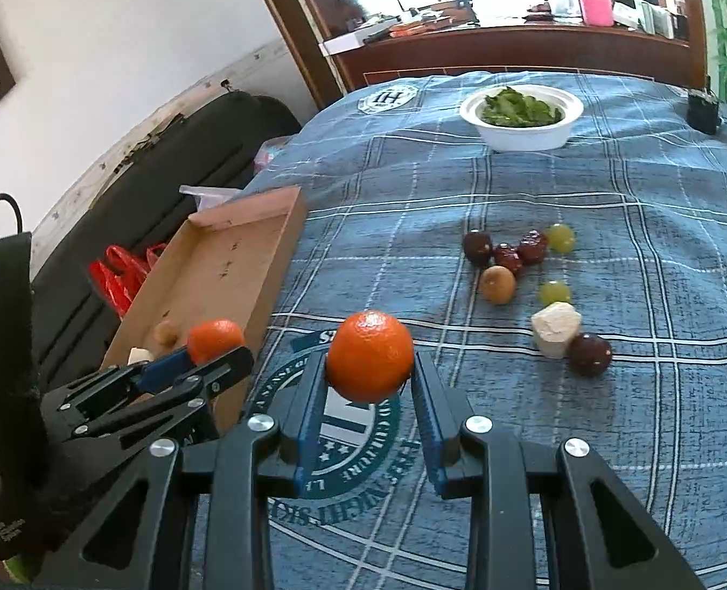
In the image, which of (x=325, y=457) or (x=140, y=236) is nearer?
(x=325, y=457)

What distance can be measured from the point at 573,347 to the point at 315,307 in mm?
209

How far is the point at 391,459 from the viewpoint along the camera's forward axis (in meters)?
0.185

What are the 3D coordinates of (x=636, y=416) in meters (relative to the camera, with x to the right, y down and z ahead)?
(0.160, 0.074, 0.136)

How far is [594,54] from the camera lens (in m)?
0.461

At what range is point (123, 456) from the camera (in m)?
0.080

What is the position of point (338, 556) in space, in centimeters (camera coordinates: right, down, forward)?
(-1.5, 15.5, 15.0)

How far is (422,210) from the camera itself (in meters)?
0.324

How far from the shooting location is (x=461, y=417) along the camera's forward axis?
0.079 meters

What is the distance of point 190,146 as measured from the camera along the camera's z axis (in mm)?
1057

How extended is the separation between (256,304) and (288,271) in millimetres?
75

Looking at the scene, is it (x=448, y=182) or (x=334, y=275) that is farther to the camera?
(x=448, y=182)

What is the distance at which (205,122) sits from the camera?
1.070 m

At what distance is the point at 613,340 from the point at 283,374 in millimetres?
241

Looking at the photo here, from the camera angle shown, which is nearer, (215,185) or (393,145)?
(393,145)

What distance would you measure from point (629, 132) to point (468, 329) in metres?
0.360

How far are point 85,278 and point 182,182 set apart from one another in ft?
1.713

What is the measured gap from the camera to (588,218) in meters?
0.238

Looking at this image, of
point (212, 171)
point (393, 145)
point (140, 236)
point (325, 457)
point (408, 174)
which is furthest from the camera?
point (212, 171)

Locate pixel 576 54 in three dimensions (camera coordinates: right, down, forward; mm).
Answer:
(493, -549, 492)

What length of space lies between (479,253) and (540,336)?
9.1 centimetres

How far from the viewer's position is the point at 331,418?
0.218m

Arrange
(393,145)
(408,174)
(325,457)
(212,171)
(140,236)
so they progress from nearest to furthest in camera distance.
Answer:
(325,457) → (408,174) → (393,145) → (140,236) → (212,171)
